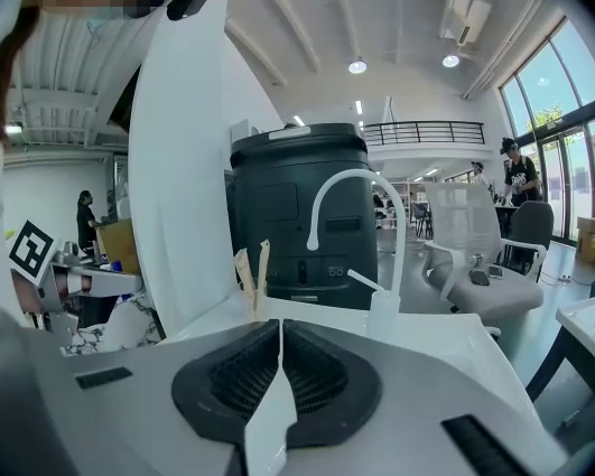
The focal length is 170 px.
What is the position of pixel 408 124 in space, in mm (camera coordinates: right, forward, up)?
(3455, 4157, 3409)

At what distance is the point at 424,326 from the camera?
328mm

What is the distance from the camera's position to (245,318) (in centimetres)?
42.5

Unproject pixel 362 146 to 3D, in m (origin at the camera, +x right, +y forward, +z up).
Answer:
(0.226, 0.523, 0.311)

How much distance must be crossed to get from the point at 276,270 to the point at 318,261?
0.519ft

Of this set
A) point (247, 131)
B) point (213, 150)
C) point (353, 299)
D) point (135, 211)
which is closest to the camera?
point (135, 211)

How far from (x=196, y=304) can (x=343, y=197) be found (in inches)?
22.48

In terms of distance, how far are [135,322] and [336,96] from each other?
6403 mm

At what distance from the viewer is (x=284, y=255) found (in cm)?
59.3

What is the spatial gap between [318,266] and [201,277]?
0.386m

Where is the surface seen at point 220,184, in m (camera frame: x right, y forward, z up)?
(-0.262, 0.525, 0.185)

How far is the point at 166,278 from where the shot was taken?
378 mm

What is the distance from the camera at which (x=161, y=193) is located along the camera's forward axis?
13.19 inches

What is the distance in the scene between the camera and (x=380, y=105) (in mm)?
4280

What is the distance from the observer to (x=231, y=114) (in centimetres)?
164.8

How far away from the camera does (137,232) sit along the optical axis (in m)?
0.389

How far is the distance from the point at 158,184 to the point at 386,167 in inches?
233.41

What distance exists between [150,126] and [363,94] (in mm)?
6173

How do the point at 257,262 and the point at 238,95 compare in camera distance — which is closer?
the point at 257,262

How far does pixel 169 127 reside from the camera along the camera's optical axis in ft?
1.083

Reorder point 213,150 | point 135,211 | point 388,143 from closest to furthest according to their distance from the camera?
point 135,211 → point 213,150 → point 388,143

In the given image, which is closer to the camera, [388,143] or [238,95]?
[238,95]

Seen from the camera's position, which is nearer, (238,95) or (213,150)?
(213,150)
